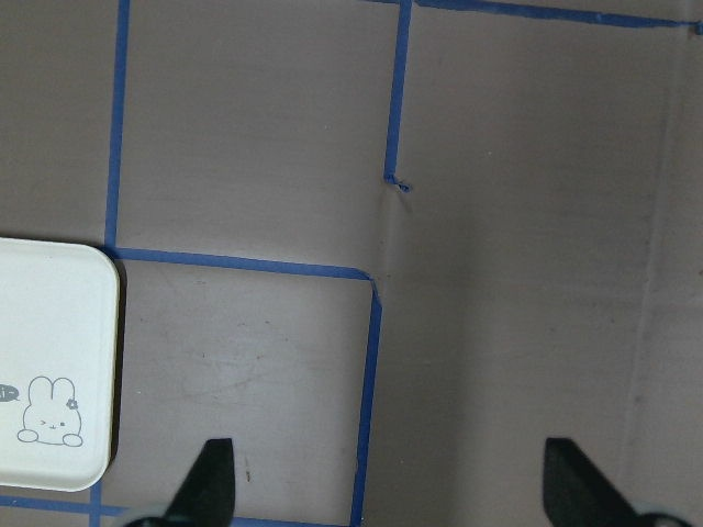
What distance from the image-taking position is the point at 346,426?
46.7 centimetres

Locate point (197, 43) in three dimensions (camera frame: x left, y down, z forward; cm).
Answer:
(13.6, -19.2, 44.0)

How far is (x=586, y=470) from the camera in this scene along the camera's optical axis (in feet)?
0.412

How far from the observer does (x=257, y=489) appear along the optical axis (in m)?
0.470

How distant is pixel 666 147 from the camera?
1.477 feet

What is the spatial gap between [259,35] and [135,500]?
0.434 meters

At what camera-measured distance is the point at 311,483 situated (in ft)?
1.544

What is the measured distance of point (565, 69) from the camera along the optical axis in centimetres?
44.4

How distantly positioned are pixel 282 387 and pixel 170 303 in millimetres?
126

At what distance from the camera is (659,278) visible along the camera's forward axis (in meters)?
0.459

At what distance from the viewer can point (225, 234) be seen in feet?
1.484

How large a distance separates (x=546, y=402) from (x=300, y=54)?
1.251 ft

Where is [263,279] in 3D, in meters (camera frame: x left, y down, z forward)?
(0.082, 0.012, 0.456)

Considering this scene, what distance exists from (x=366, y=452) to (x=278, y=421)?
0.282 feet
